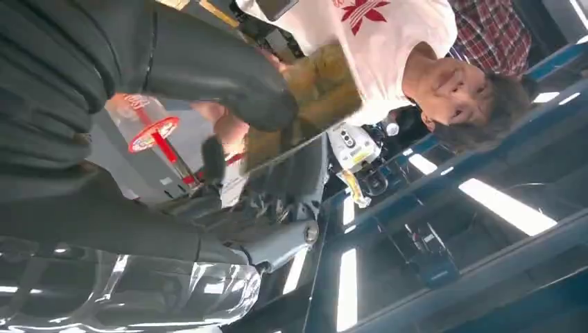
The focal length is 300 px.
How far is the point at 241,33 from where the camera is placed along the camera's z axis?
8.311 feet

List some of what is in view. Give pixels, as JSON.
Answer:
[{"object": "card", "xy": [320, 91]}]

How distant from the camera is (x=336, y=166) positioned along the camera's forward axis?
213.3 centimetres

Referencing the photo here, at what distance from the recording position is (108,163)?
1291 mm
